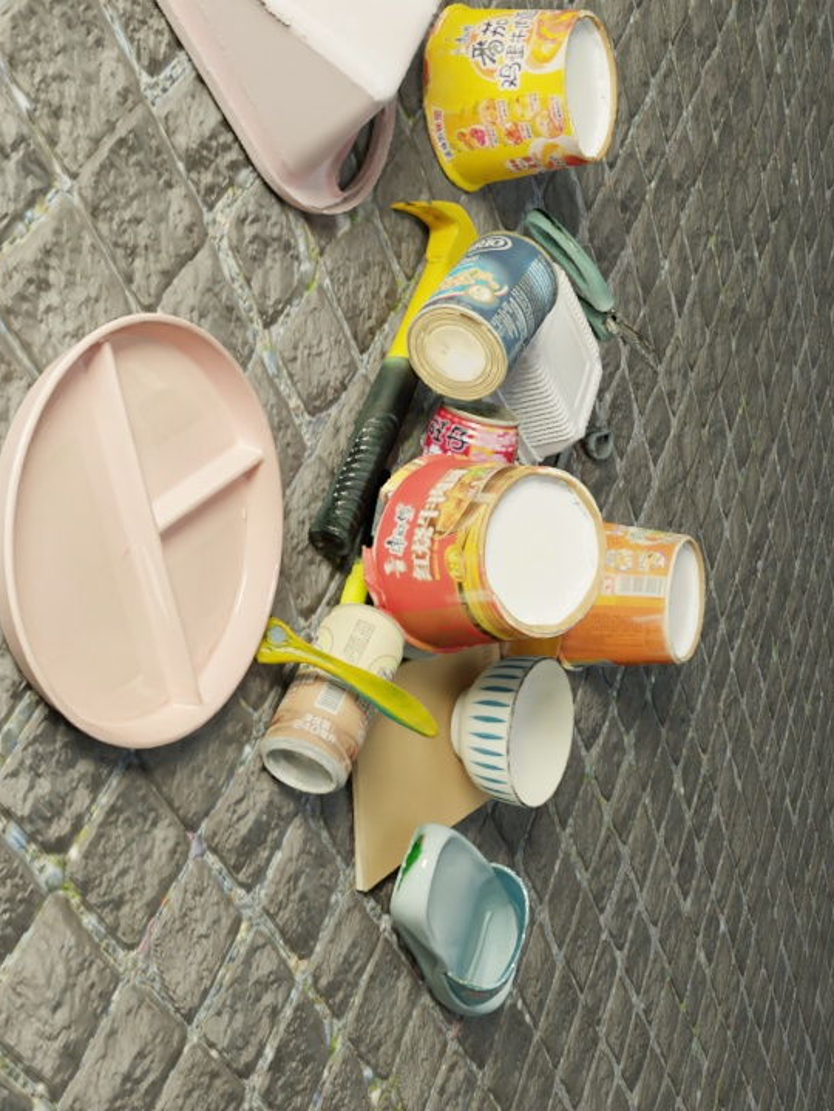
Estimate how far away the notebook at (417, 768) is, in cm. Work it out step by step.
Opposite edges: (498, 645), (360, 890)
Actual size across the view ≈ 21.3 cm
Size in the image = √((498 - 360)² + (890 - 645)²) = 281 px
Focal length ≈ 1420 px
Distance = focal length · actual size / size in the image = 1420 · 21.3 / 281 = 107.6 cm
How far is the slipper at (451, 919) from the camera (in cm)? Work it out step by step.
Opposite edges: (457, 830), (458, 1013)
Actual size across the view ≈ 14.0 cm
Size in the image = √((458 - 457)² + (1013 - 830)²) = 183 px
Distance = focal length · actual size / size in the image = 1420 · 14.0 / 183 = 108.6 cm
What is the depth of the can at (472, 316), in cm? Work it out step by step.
Opposite edges: (534, 242), (435, 393)
Actual size across the view ≈ 12.6 cm
Size in the image = √((534 - 435)² + (393 - 242)²) = 181 px
Distance = focal length · actual size / size in the image = 1420 · 12.6 / 181 = 98.9 cm
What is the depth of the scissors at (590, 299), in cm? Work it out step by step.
Opposite edges: (547, 211), (656, 371)
Actual size across the view ≈ 16.3 cm
Size in the image = √((656 - 547)² + (371 - 211)²) = 194 px
Distance = focal length · actual size / size in the image = 1420 · 16.3 / 194 = 119.3 cm
